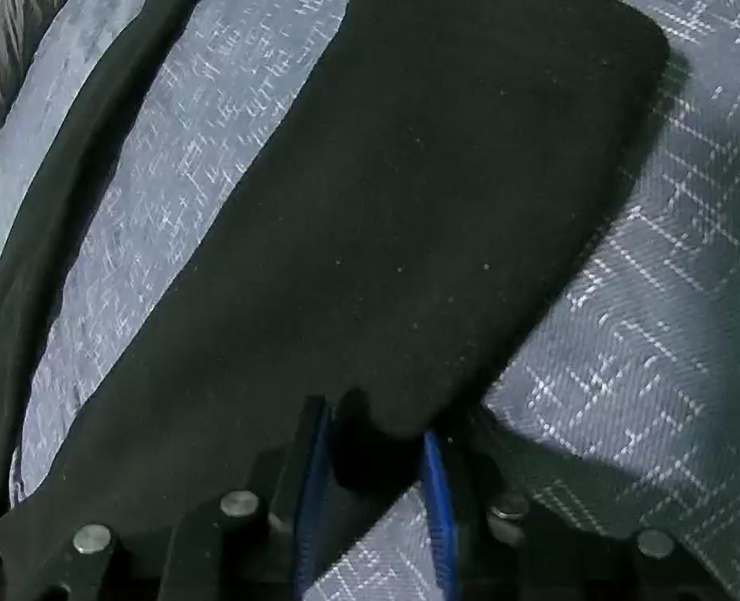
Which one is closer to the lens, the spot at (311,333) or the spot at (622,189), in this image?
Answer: The spot at (622,189).
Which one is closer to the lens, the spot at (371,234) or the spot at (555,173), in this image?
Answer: The spot at (555,173).
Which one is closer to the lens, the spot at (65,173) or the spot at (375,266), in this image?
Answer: The spot at (375,266).
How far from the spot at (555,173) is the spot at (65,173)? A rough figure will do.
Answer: 35 cm.
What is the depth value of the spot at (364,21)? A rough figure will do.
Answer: 14 cm.
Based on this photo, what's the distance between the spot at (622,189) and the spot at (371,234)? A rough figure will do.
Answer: 7 cm.
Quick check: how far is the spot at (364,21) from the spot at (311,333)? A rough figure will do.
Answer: 10 cm.
